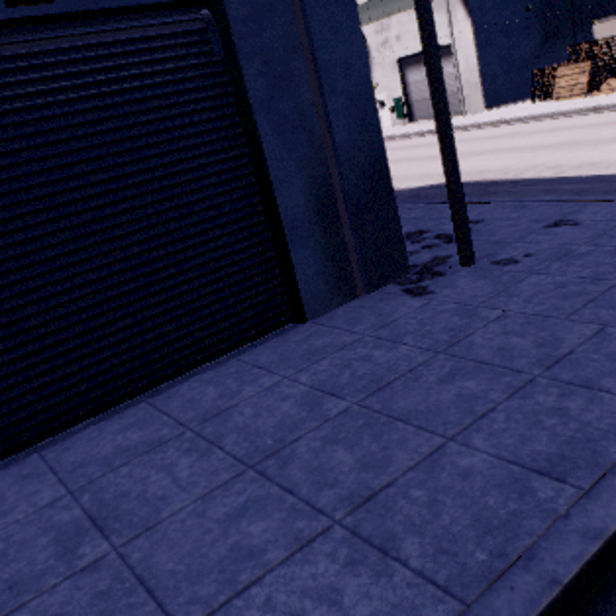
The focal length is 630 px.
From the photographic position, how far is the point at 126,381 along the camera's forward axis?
317 inches

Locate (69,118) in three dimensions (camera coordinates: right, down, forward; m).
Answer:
(-2.72, -2.19, 7.26)

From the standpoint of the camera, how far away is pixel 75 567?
16.1 ft

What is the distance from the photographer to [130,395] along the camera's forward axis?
8.09 metres

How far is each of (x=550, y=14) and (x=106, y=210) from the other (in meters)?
43.1

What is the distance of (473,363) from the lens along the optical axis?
644 centimetres

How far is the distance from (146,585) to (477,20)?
39643mm

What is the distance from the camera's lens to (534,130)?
25.6m

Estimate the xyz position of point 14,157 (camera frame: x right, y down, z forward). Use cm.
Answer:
(-321, -167, 699)

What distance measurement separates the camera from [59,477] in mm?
6360

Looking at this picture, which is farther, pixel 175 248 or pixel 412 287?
pixel 412 287

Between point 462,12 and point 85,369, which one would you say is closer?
point 85,369

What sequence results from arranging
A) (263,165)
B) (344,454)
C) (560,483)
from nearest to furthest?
(560,483)
(344,454)
(263,165)

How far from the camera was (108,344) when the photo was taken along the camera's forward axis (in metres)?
7.86

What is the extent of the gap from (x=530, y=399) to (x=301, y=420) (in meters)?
2.18

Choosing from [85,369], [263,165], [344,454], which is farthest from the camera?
[263,165]

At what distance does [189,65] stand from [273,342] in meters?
3.74

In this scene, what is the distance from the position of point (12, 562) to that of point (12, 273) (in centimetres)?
323

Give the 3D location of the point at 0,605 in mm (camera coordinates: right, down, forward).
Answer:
(-2205, 2135, 4734)

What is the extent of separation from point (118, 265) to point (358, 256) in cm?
342

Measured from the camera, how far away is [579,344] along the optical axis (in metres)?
6.27

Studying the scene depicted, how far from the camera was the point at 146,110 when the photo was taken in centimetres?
775

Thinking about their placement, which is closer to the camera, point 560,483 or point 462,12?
point 560,483
